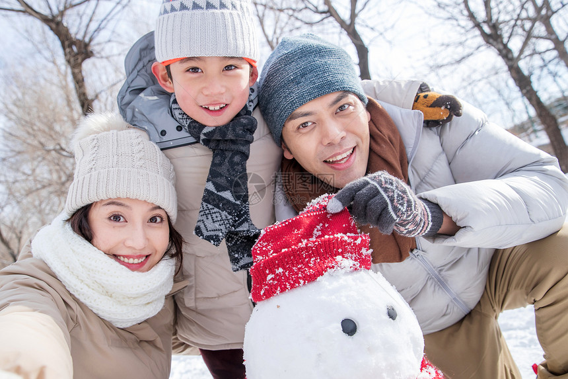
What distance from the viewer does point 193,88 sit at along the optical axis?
5.72 feet

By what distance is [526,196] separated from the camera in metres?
1.54

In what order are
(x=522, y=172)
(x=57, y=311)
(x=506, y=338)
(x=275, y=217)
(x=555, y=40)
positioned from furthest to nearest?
(x=555, y=40), (x=506, y=338), (x=275, y=217), (x=522, y=172), (x=57, y=311)

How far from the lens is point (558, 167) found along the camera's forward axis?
1724mm

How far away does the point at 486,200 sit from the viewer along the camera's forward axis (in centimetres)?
148

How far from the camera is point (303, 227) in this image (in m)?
1.18

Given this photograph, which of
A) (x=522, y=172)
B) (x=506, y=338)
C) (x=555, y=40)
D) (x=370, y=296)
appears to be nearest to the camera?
(x=370, y=296)

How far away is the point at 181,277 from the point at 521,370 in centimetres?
216

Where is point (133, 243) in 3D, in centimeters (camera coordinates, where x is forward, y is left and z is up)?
(160, 66, -23)

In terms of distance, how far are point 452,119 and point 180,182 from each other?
4.76 ft

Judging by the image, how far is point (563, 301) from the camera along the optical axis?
150 centimetres

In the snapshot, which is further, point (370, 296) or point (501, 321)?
point (501, 321)

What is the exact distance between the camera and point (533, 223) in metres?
1.53

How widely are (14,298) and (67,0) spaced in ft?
23.3

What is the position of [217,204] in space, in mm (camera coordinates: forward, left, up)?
(1750, 319, -73)

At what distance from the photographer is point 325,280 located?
1048 millimetres

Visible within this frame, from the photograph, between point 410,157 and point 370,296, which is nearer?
point 370,296

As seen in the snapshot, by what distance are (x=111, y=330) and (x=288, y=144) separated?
121cm

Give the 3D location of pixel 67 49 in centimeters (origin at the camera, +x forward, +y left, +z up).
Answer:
(634, 378, 243)

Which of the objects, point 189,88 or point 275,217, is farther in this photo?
point 275,217

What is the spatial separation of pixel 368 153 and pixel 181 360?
2.27 meters

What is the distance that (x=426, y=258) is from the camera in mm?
1844

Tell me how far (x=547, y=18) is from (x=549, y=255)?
6.30 metres
